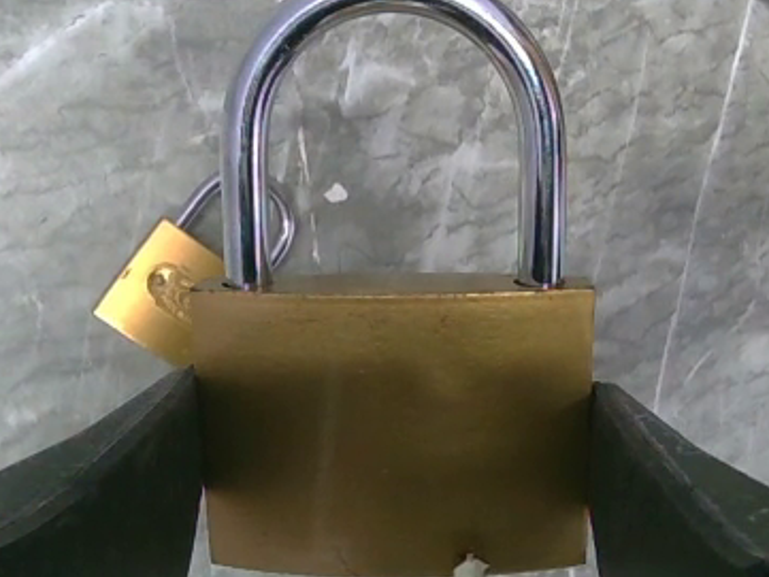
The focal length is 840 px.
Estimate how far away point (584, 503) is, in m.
0.142
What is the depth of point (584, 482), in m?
0.141
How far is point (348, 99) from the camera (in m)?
0.248
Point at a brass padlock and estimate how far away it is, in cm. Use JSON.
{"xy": [395, 418], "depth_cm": 13.5}
